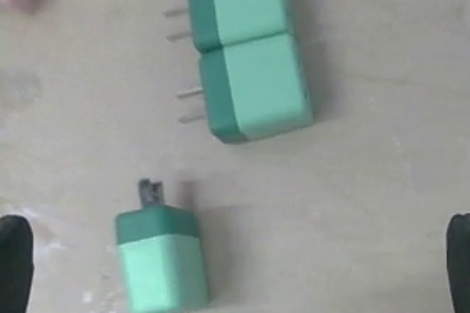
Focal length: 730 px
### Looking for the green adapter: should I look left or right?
left

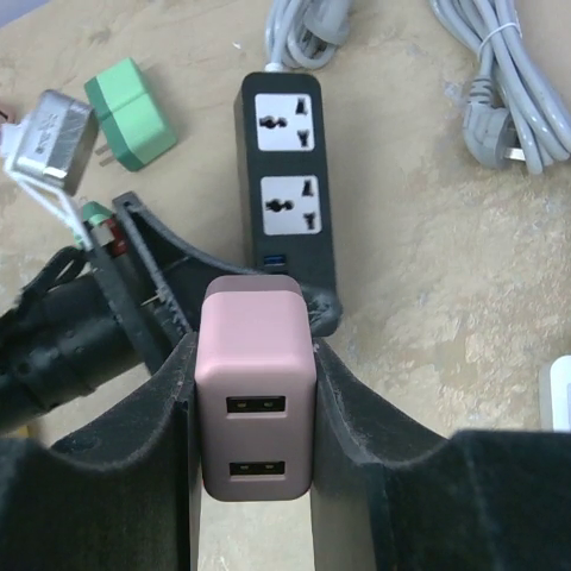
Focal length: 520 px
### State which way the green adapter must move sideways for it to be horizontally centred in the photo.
right

